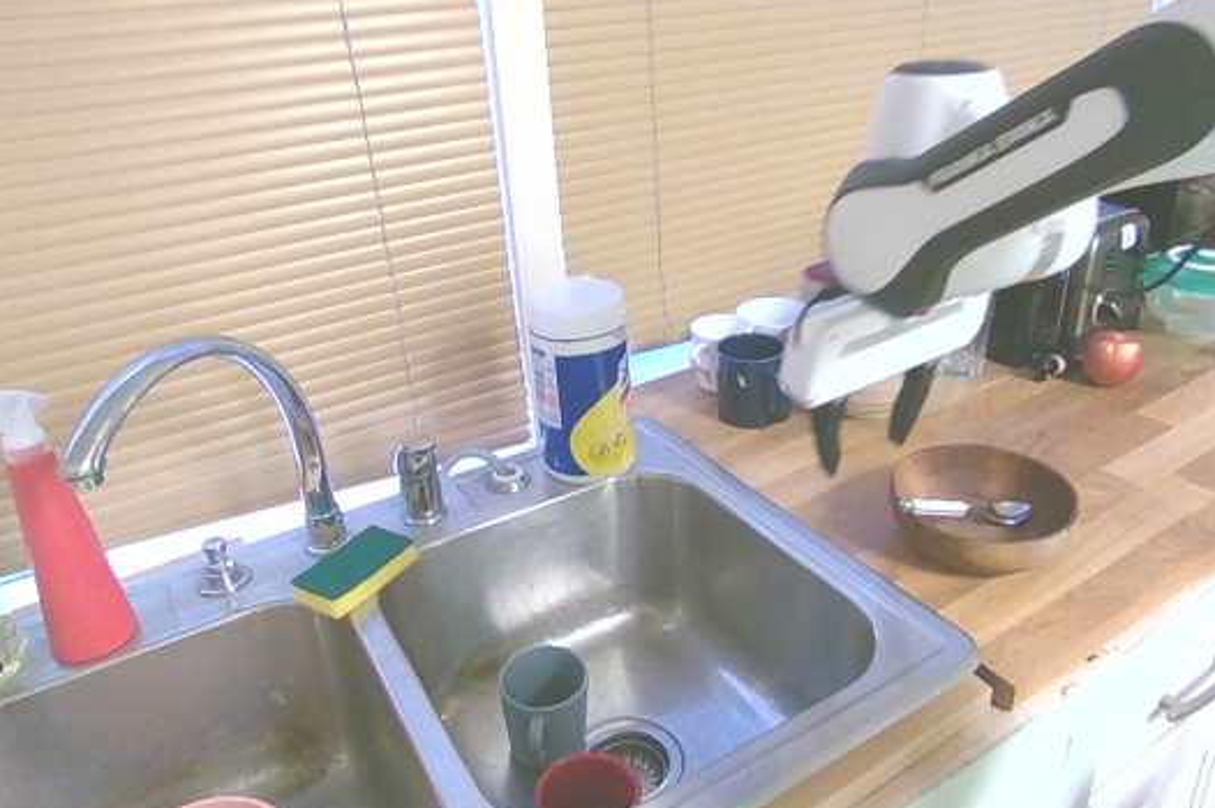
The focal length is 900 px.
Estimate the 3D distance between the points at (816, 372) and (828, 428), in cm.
8.3
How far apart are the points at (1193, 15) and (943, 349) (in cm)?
40.3
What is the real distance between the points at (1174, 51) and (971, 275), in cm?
17.9
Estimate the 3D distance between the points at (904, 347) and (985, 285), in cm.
18.0
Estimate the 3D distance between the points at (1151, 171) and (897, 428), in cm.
43.6
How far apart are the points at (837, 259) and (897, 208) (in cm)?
5.7
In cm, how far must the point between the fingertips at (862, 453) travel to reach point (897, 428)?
4.2
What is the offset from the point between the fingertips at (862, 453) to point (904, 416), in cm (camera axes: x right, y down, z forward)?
3.7, -3.4, -0.2
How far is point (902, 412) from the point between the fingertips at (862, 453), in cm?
5.2
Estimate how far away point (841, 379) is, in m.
0.716
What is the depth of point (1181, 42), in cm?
39.2
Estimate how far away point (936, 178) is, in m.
0.501
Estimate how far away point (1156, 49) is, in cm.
39.7
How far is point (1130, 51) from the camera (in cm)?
40.6
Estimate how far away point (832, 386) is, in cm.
71.4
